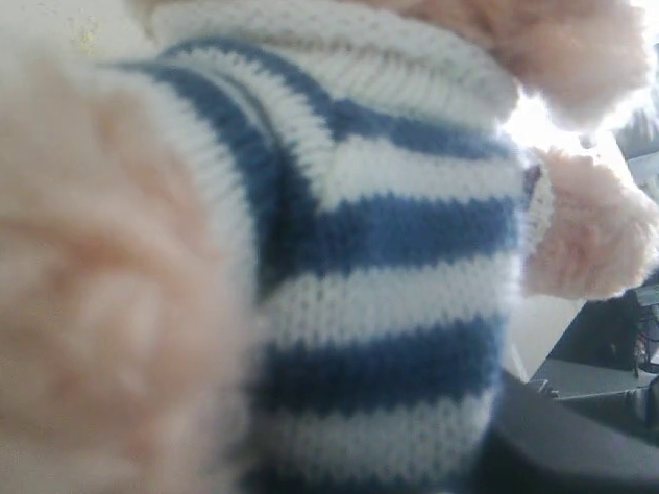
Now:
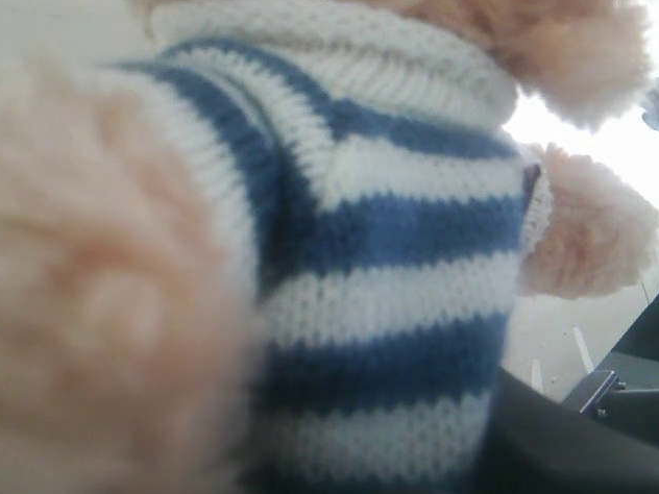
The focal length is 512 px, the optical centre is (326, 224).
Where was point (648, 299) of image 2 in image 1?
[576, 308]
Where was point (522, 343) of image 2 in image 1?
hidden
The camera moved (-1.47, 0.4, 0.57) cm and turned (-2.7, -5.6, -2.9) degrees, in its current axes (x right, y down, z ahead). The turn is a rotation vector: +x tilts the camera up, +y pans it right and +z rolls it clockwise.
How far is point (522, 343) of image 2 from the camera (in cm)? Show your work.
Same point in image 1: hidden, so can't triangulate
Depth ≈ 49.8 cm
